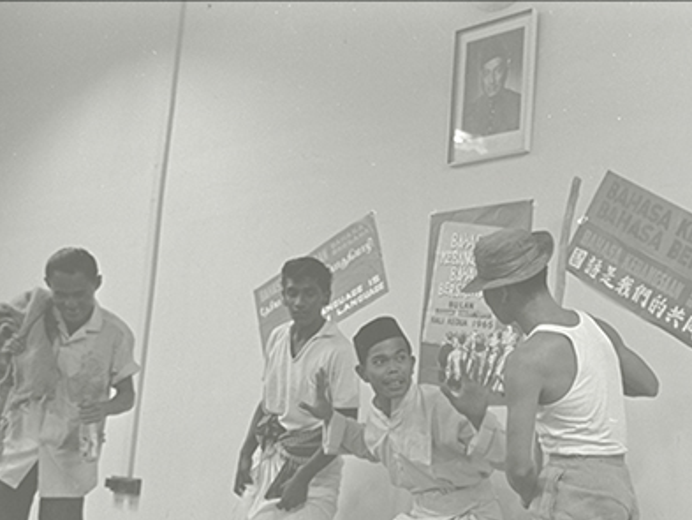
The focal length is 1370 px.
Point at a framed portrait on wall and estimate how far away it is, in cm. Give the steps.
Position in the image: (493, 89)
Edges: (478, 161), (506, 16)
Apparent size = sqrt((506 - 478)**2 + (161 - 16)**2) = 148 px
Actual size ~ 48.7 cm
Distance from the camera = focal length * actual size / apparent size = 1370 * 48.7 / 148 = 450.8 cm
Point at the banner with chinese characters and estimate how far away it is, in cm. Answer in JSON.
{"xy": [677, 270], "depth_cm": 411.2}
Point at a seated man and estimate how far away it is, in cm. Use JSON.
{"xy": [418, 468], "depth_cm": 436.2}
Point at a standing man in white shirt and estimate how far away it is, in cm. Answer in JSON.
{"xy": [287, 494], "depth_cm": 442.7}
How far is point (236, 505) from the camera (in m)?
4.76
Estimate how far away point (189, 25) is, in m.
5.04
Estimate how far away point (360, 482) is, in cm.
463.3
